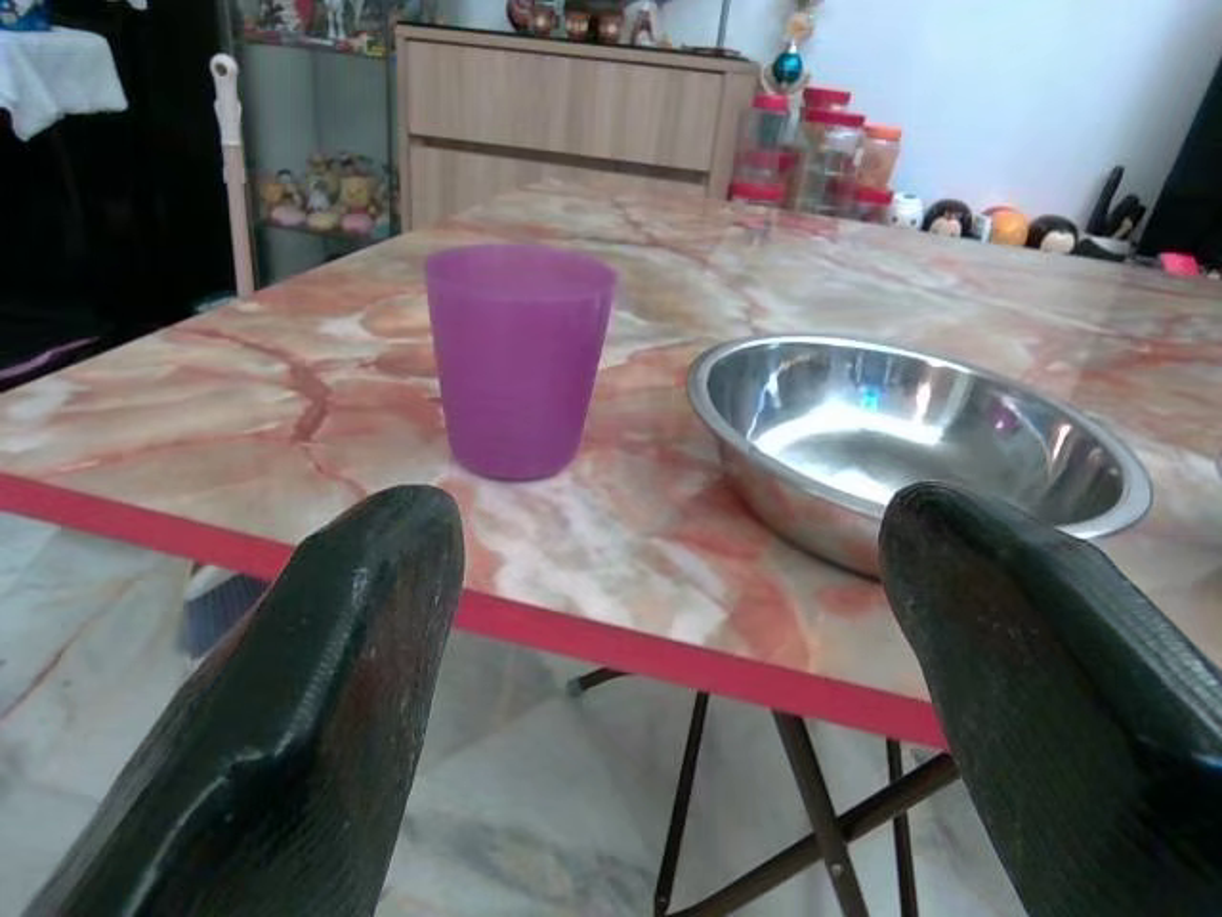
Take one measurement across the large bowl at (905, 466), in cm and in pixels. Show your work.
Real size ≈ 14.9 cm
Edge pixels: (701, 421), (1141, 519)
Size in the image = √((1141 − 701)² + (519 − 421)²) = 451 px
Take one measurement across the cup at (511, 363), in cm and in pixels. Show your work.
Real size ≈ 6.2 cm
Edge pixels: (436, 363), (598, 363)
Size in the image = 598 − 436 = 162 px
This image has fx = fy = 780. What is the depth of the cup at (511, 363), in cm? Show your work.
Distance from the camera = focal length × real size / size in the image = 780 × 6.2 / 162 = 29.9 cm
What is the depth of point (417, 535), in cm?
8.2
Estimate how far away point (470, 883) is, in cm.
91.0
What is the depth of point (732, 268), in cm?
68.2
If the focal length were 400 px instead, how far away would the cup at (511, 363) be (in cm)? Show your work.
Distance from the camera = focal length × real size / size in the image = 400 × 6.2 / 162 = 15.3 cm
